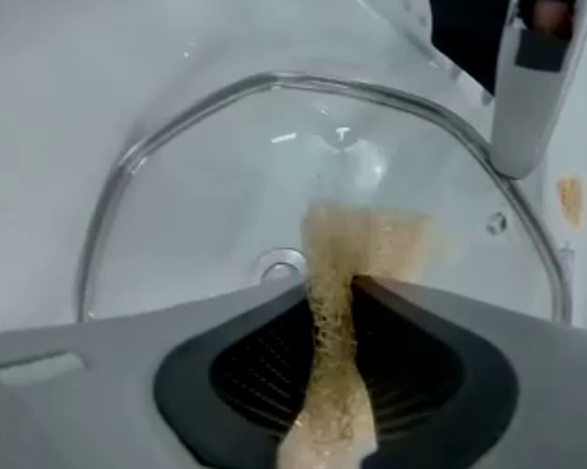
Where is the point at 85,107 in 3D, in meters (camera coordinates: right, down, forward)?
(-0.154, -0.077, 0.174)

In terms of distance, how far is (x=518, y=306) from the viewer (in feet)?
0.479

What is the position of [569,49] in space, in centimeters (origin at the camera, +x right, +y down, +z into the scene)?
(9.4, -5.6, 5.4)

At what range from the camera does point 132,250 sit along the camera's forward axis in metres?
0.224

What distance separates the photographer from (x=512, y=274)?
0.152m

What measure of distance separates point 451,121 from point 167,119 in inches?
9.07

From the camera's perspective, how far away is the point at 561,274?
14.9cm

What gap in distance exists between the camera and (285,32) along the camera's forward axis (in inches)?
6.70

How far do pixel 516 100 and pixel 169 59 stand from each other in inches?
8.72

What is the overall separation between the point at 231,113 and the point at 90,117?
0.347ft

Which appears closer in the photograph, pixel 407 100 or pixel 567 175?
pixel 567 175

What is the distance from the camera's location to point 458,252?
189 mm

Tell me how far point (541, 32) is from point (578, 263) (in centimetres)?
18.1

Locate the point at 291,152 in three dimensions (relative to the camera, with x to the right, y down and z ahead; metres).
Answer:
(-0.003, -0.068, 0.237)

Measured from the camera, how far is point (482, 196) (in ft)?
0.582

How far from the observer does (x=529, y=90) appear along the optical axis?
2.87 inches

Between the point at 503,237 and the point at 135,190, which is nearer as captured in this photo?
the point at 503,237

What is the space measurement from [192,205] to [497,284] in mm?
228

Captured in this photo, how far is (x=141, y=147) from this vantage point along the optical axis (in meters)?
0.199

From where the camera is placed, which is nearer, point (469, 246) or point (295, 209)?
point (469, 246)

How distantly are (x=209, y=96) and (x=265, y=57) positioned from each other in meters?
0.053
